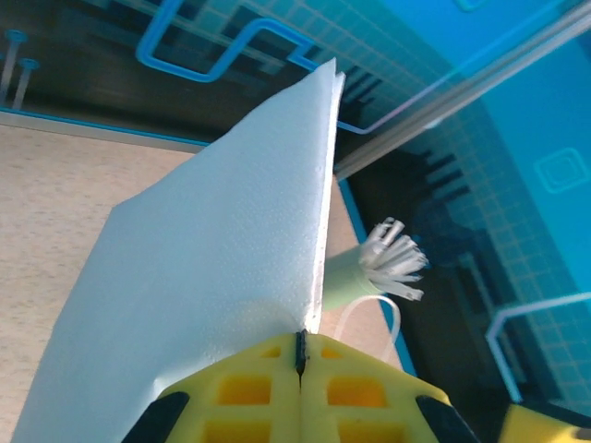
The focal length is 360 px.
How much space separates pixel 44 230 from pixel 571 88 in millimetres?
961

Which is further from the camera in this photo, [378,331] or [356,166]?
[356,166]

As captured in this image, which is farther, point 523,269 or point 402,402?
point 523,269

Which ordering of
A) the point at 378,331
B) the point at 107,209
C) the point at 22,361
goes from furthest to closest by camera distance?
the point at 378,331, the point at 107,209, the point at 22,361

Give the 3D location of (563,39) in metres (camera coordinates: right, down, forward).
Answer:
(0.539, -0.366, 0.716)

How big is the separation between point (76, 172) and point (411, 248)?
600mm

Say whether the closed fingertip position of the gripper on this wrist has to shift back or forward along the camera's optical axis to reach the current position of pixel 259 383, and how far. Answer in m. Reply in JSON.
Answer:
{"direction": "back", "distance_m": 0.023}

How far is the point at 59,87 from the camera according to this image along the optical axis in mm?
511

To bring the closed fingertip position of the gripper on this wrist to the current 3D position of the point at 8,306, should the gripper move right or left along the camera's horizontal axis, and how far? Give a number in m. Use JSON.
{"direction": "left", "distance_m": 0.336}

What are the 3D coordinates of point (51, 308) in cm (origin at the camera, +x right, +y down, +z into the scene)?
(-30.4, 10.9, 44.3)

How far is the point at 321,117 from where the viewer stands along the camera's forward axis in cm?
13.1

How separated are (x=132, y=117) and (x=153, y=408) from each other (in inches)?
25.63

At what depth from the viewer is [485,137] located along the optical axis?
32.48 inches

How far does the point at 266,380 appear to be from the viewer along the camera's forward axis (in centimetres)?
6.9

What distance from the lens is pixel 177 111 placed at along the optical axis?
2.094 ft

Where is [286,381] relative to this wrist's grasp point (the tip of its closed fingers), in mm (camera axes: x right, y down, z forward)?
(-3, -5, -27)

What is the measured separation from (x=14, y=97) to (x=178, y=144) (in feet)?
0.85

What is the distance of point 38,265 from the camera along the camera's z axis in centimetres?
45.2

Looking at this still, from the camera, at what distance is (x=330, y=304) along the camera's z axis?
74.5 cm

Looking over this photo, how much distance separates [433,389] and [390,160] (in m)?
0.98

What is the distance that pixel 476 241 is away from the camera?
2.752 feet

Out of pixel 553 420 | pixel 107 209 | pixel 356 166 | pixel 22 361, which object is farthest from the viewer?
pixel 356 166

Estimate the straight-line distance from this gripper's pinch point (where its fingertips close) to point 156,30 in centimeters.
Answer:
51.2

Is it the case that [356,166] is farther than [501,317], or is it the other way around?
[356,166]

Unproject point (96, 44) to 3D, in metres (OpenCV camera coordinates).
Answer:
(-0.261, -0.231, 0.466)

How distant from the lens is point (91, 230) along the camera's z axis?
0.51 metres

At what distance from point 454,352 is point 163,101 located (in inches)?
33.28
